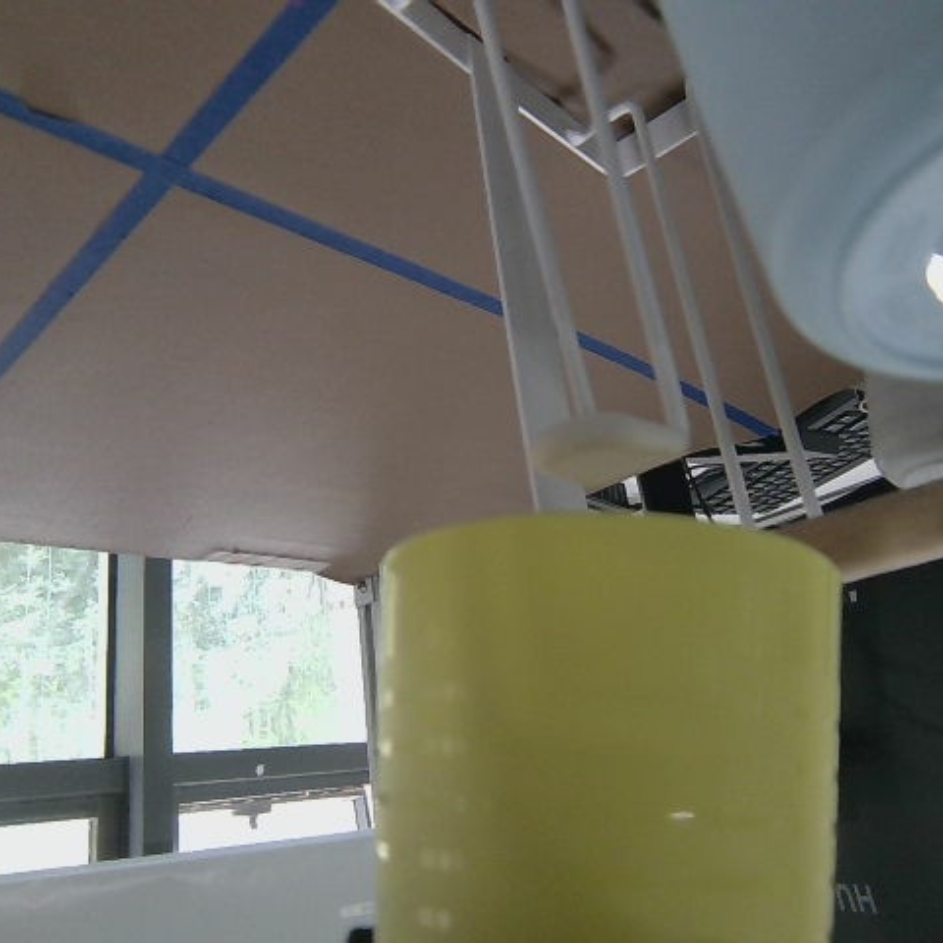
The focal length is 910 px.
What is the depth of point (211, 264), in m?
0.346
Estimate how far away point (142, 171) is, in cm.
29.5
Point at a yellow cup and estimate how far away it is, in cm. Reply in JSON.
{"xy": [610, 688], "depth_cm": 10.2}
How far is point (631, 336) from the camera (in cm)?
44.7
